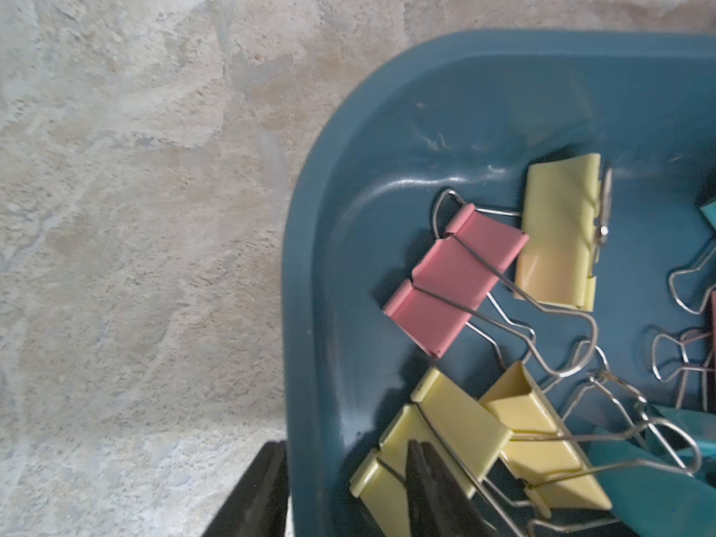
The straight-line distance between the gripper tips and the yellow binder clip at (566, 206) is 10 cm.
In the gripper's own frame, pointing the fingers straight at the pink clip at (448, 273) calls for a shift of 3 cm to the right and 2 cm up.
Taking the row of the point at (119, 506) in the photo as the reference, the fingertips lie above it.
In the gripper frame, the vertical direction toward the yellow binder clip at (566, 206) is up.
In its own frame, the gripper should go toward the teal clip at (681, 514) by 10 cm to the right and 4 cm down.
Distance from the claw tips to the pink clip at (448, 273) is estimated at 6 cm.
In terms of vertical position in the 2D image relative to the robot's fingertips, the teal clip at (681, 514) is further down.
